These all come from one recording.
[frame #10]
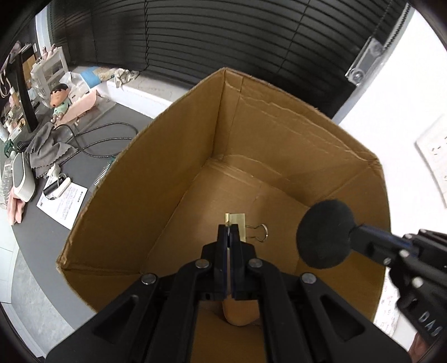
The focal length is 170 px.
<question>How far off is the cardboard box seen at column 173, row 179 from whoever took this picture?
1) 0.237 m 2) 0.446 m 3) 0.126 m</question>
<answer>1) 0.237 m</answer>
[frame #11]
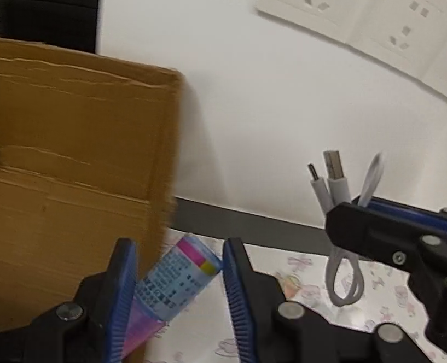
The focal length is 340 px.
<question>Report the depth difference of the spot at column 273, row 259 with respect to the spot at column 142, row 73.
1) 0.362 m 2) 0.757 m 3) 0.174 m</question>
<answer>3) 0.174 m</answer>
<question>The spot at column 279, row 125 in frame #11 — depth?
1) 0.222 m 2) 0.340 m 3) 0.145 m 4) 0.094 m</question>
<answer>2) 0.340 m</answer>
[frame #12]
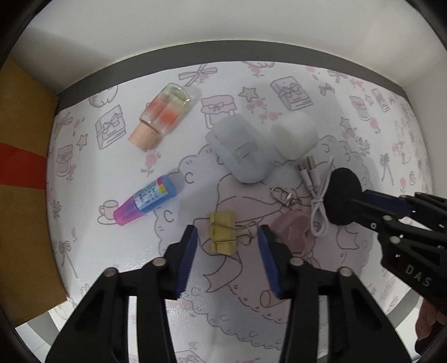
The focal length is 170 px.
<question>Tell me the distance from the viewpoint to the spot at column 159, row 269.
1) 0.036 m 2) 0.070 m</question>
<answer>2) 0.070 m</answer>
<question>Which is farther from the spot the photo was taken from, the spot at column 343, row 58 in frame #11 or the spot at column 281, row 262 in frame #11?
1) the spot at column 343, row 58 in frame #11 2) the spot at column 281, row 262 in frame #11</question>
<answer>2) the spot at column 281, row 262 in frame #11</answer>
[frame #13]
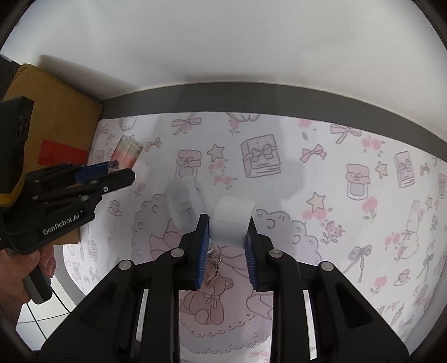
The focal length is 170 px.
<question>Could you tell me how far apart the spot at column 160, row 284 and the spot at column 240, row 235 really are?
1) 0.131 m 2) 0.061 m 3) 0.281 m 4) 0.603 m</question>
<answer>2) 0.061 m</answer>
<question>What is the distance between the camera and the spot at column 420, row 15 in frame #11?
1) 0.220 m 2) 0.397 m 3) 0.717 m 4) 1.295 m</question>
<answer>1) 0.220 m</answer>
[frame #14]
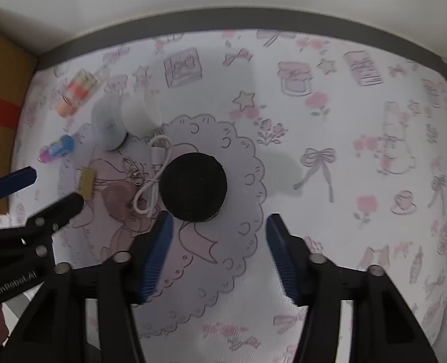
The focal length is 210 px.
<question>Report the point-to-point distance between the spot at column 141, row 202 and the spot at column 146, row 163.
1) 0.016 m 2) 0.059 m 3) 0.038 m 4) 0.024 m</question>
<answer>3) 0.038 m</answer>
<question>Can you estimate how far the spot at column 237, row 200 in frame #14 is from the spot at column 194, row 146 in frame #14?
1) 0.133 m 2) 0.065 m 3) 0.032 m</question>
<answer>2) 0.065 m</answer>
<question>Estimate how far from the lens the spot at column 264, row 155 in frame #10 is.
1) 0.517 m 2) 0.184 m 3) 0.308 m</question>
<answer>3) 0.308 m</answer>
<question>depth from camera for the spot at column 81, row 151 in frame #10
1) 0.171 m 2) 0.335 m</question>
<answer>2) 0.335 m</answer>
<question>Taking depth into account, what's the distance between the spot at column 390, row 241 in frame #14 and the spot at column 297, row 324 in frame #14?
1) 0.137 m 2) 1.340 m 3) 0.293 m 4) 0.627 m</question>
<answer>1) 0.137 m</answer>
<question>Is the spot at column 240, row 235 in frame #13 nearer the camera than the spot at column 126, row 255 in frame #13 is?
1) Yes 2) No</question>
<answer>1) Yes</answer>
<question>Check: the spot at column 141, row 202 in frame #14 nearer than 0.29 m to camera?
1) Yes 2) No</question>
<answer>1) Yes</answer>
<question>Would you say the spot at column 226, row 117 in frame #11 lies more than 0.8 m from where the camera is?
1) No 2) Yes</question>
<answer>1) No</answer>
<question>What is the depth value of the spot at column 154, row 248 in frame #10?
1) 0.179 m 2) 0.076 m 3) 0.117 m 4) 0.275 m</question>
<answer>4) 0.275 m</answer>
